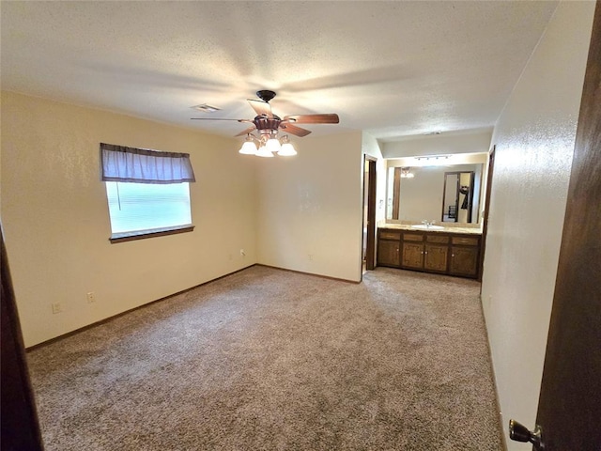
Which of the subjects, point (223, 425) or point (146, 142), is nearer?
point (223, 425)

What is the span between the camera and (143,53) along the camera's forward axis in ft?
5.53

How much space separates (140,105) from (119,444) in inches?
111

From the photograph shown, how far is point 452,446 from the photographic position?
5.33 ft

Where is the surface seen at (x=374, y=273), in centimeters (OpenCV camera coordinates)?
(130, 85, 481)

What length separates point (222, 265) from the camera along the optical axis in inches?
183

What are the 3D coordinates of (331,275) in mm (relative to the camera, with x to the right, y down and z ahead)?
(513, 844, 4602)

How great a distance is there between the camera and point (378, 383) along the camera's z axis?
2.15 m

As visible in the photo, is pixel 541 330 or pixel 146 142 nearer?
pixel 541 330

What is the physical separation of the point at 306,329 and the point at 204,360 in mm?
1069

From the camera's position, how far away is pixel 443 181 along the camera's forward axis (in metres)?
5.01

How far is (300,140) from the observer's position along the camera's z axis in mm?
4543

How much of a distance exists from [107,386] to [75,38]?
7.85 ft

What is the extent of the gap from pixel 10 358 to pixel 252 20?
5.15ft

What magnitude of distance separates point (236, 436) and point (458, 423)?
4.72 ft

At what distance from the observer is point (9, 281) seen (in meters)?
0.50

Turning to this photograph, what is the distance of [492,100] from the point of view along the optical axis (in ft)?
8.48

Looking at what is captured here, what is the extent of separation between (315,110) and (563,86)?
2.08 meters

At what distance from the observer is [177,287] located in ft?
12.9

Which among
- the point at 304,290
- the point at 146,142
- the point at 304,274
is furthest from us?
the point at 304,274

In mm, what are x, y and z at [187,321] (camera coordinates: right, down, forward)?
(-1304, 1110, 3156)

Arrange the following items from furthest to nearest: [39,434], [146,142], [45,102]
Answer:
[146,142], [45,102], [39,434]

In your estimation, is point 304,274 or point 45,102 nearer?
point 45,102
